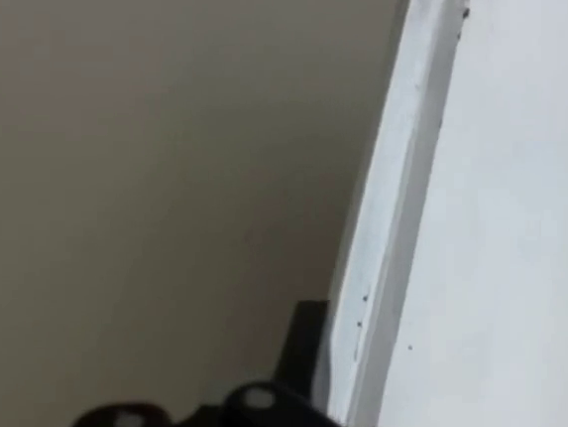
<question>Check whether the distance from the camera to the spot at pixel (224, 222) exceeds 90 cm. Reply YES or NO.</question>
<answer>NO</answer>
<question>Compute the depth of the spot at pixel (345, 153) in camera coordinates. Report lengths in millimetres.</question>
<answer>578</answer>
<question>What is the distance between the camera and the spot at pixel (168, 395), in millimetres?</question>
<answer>535</answer>
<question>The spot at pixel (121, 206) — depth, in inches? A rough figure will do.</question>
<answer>22</answer>
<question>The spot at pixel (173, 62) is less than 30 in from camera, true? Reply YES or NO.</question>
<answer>YES</answer>
